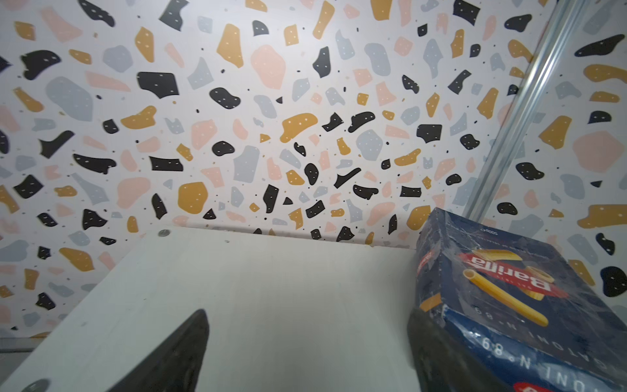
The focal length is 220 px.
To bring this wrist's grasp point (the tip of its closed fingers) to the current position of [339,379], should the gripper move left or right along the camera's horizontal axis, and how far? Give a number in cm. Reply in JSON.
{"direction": "right", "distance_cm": 2.5}

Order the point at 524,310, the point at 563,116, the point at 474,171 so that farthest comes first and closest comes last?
the point at 474,171 → the point at 563,116 → the point at 524,310

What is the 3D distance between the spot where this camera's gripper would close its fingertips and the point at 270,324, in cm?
12.4

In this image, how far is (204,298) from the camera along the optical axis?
209mm

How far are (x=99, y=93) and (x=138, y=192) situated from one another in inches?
6.18

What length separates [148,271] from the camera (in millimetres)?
224

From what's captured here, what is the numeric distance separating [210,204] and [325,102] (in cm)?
28.9

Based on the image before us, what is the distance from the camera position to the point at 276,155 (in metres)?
0.423

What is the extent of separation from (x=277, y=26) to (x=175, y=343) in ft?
1.325

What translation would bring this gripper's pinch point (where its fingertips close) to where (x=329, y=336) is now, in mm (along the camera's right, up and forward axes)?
(19, -69, 102)

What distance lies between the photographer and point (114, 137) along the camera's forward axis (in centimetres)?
36.5

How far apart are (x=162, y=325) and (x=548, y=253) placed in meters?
0.408

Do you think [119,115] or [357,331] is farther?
[119,115]

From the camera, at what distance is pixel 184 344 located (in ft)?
0.250

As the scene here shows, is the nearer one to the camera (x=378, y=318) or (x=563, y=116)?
(x=378, y=318)

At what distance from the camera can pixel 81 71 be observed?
326mm

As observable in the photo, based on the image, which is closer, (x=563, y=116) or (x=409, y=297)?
(x=409, y=297)

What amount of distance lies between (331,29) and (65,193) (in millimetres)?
527

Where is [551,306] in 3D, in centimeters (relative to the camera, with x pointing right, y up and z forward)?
(20.2, -8.8, 18.3)

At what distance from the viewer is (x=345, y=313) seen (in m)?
0.222

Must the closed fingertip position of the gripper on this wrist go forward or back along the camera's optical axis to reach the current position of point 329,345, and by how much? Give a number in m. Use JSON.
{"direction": "forward", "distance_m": 0.096}

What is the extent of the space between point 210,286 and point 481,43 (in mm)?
573

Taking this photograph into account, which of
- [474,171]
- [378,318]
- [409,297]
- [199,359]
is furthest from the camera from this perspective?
[474,171]

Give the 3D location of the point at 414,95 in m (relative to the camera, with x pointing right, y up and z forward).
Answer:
(0.203, 0.175, 0.422)

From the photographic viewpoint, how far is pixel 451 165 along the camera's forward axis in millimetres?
488

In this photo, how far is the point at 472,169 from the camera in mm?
499

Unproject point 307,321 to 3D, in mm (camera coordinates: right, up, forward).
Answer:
(-1, -113, 206)
